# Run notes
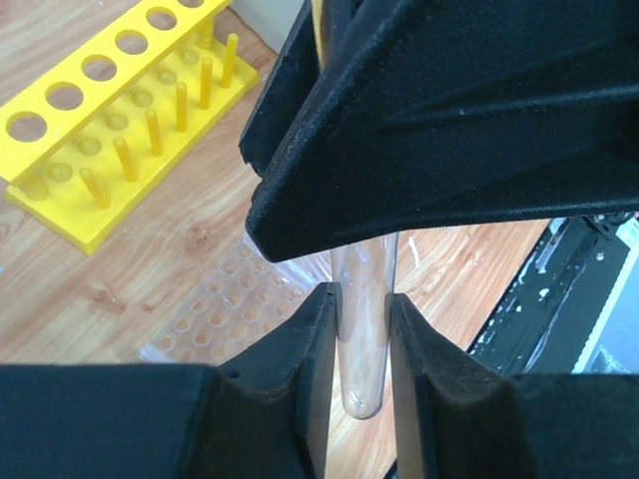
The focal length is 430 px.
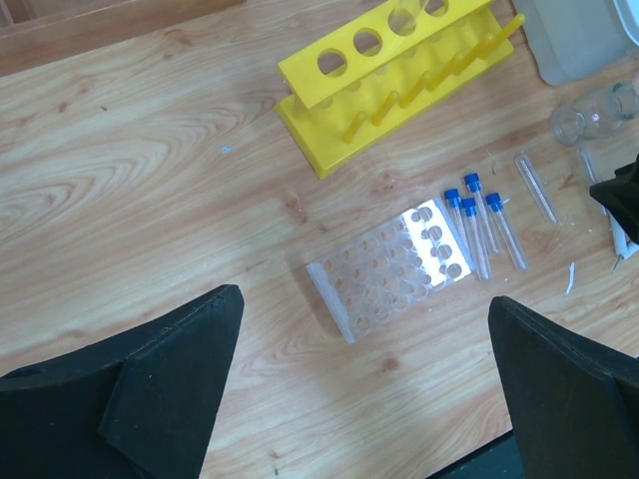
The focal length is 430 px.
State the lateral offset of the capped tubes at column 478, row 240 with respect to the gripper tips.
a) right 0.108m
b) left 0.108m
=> a)
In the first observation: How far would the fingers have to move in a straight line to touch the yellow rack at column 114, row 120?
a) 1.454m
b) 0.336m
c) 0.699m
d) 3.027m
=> b)
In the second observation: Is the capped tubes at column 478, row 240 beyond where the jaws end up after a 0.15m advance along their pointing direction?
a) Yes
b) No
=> a)
